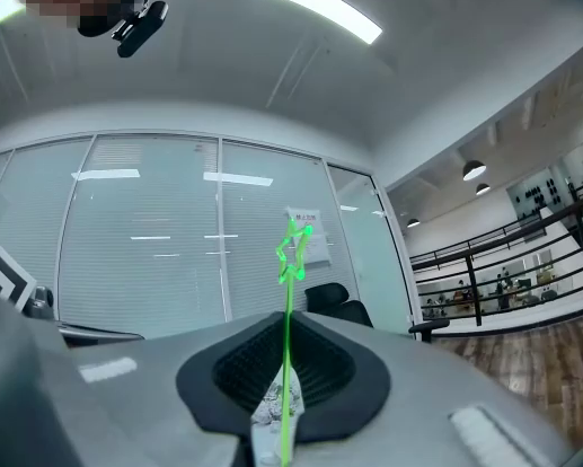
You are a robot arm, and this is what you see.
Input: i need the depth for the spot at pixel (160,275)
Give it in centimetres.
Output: 83.7 cm
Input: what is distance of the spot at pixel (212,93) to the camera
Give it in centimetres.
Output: 146.1 cm
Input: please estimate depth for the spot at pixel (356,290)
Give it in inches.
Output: 57.4 in
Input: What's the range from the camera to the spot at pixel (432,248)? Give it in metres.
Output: 4.968 m
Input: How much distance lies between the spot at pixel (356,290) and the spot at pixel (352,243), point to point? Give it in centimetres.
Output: 46.4 cm
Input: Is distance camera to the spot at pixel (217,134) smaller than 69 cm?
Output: no
